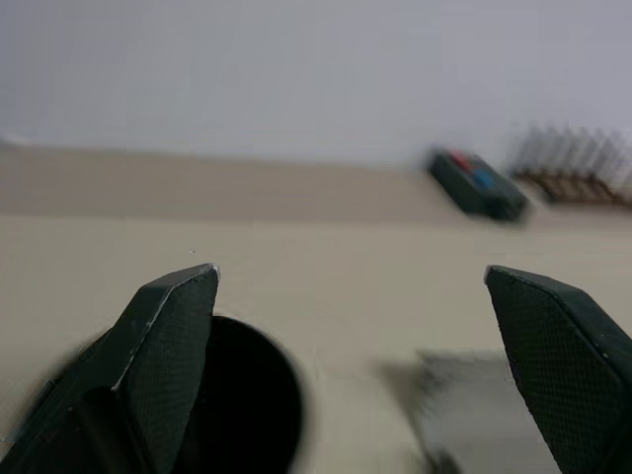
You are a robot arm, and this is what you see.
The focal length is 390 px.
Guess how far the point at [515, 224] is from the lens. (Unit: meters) About 0.529 meters
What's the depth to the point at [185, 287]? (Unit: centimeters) About 8.2 centimeters
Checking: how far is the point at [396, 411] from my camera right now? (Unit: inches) About 9.9 inches
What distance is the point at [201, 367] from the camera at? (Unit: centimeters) About 9.1 centimeters
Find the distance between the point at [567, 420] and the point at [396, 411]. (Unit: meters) About 0.199 meters
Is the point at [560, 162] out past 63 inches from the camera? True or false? False
